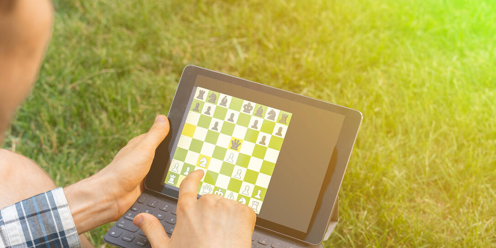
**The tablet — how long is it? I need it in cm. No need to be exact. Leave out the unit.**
25

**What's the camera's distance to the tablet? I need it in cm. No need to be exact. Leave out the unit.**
76

